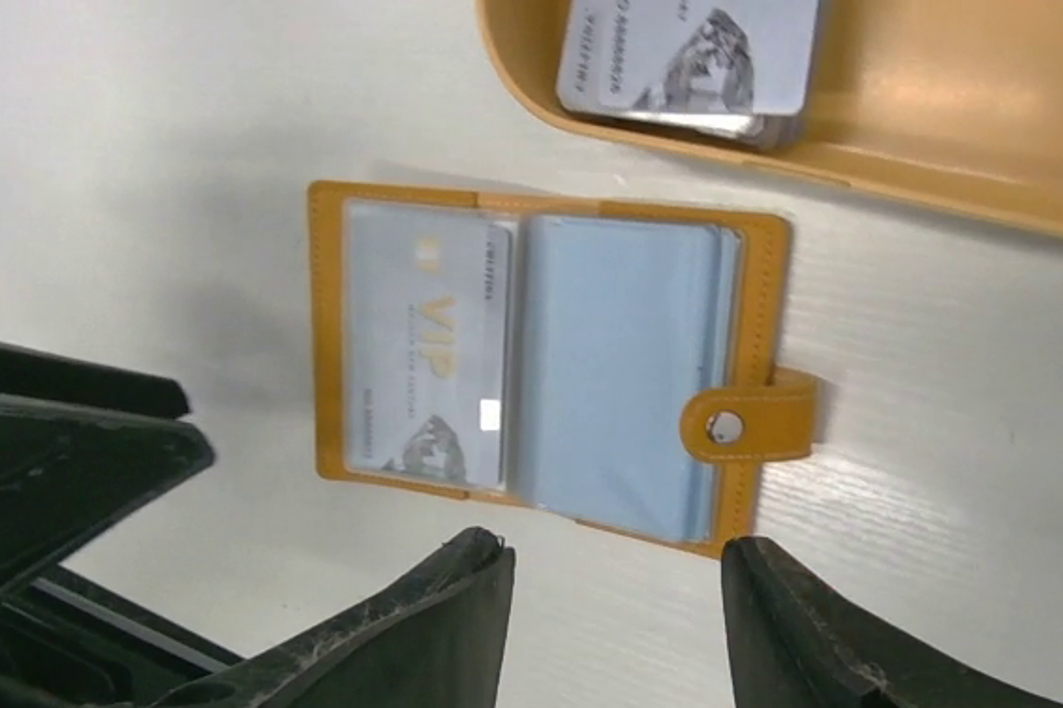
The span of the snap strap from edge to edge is 21 millimeters.
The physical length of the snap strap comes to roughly 41 millimeters.
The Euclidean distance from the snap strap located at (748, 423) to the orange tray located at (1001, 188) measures 85 millimeters.
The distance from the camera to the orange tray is 197 millimeters.
